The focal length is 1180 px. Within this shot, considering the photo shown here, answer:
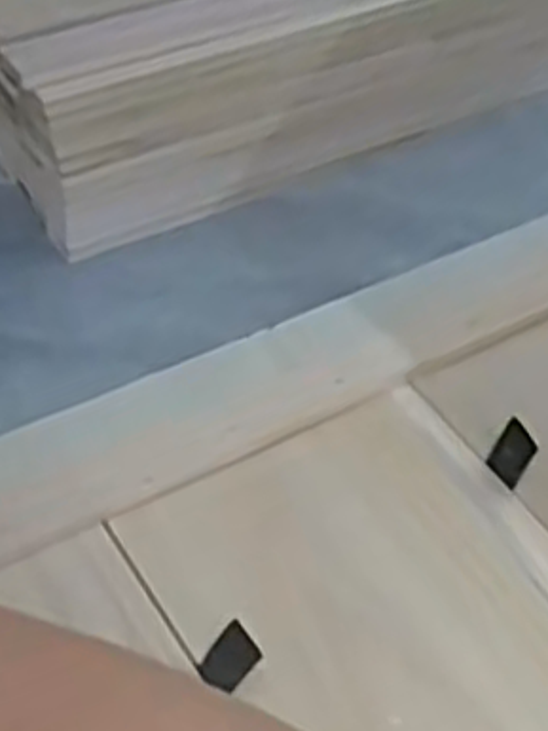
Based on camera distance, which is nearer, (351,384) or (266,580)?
(266,580)

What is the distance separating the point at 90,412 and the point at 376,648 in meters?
0.16

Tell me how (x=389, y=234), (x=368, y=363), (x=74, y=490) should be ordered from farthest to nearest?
1. (x=389, y=234)
2. (x=368, y=363)
3. (x=74, y=490)

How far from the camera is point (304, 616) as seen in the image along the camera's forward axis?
1.445ft

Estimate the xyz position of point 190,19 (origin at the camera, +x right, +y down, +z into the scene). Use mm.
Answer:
(-39, -164, 568)

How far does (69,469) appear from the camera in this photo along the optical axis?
0.49 meters

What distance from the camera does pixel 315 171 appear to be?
641mm

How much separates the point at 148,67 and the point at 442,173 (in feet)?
0.58

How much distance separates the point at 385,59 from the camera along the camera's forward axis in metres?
0.62

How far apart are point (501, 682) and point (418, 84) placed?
343 mm

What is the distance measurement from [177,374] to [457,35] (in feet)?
0.83

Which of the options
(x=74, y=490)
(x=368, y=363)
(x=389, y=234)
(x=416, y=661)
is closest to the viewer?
(x=416, y=661)

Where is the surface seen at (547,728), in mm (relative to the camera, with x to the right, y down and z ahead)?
(97, 129, 412)

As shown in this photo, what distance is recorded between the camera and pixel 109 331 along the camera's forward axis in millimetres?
567

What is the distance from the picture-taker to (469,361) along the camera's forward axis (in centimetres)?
53.8

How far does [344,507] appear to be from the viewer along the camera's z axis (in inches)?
18.80

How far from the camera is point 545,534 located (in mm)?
479

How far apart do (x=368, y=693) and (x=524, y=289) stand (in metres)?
0.23

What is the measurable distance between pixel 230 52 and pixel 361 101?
89 mm

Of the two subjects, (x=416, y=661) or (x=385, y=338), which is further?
(x=385, y=338)

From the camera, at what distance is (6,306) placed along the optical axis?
576mm

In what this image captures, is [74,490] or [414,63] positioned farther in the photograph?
[414,63]

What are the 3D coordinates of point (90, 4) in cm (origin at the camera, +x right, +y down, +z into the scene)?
(-8.5, -16.8, 56.0)
